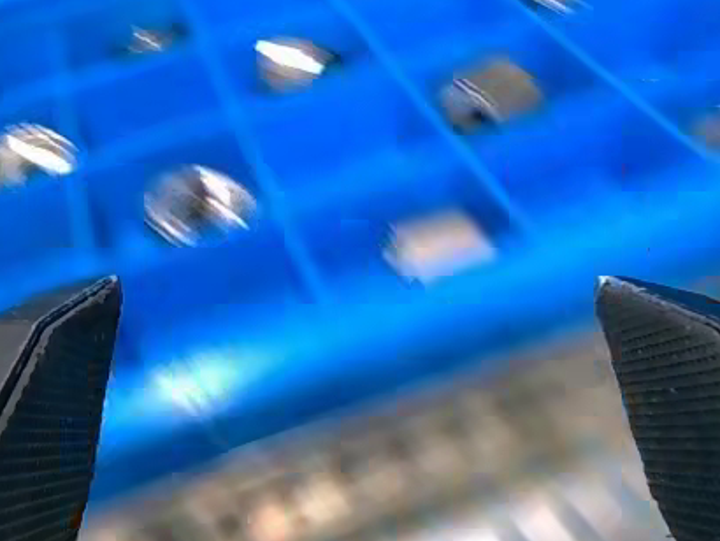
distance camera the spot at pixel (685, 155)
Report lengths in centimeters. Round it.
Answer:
Depth: 18 cm.
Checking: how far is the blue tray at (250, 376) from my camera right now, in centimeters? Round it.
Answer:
I'd estimate 13 cm.
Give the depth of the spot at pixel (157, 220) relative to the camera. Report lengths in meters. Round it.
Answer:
I'd say 0.19 m.
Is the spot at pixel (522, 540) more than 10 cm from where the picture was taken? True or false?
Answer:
true
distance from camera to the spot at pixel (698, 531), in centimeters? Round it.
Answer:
It's roughly 9 cm from the lens.
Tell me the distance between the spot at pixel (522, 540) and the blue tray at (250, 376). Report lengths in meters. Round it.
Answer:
Close to 0.08 m.
